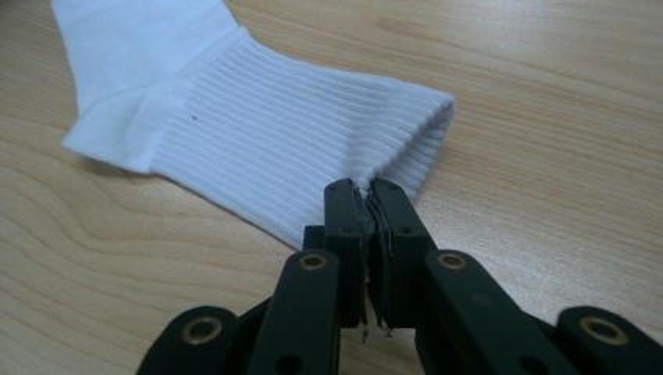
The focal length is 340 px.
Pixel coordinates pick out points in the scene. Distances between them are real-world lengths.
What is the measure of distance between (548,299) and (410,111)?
0.074 m

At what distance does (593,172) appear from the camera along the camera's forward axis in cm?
12.1

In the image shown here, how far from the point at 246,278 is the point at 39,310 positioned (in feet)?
0.254

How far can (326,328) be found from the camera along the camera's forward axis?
5.3cm

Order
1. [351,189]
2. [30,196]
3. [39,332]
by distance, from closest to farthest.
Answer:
[351,189]
[39,332]
[30,196]

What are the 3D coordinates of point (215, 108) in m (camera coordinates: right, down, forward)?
(-0.051, -0.034, 0.149)

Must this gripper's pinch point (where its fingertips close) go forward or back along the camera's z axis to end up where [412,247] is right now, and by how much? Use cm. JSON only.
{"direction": "back", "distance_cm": 3.9}

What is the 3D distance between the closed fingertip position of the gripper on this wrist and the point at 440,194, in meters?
0.033

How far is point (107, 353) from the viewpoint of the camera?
115mm

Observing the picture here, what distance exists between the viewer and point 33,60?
6.81 inches

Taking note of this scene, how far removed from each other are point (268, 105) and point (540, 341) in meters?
0.126

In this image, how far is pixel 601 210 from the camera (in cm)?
11.5

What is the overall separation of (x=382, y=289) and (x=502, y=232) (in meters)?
0.061

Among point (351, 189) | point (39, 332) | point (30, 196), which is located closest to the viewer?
point (351, 189)

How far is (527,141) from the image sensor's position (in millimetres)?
128

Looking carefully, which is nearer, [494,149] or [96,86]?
[494,149]

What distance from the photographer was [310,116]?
0.138 metres

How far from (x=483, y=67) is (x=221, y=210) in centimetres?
12.2

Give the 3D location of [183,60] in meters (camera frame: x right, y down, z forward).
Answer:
(-0.070, -0.061, 0.162)

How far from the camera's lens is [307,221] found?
0.107m

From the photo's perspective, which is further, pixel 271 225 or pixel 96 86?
pixel 96 86

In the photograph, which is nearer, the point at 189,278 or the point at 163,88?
the point at 189,278

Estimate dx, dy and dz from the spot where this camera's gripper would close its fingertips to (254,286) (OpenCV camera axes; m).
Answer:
(-0.036, 0.028, 0.006)

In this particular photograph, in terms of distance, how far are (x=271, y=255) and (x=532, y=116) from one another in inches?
4.44

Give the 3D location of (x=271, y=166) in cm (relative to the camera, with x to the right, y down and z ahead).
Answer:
(-2.3, -0.8, 13.4)

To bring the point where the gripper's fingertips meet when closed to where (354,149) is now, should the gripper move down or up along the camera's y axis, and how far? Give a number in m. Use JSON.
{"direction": "up", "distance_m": 0.019}

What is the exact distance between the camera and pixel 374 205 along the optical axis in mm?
91
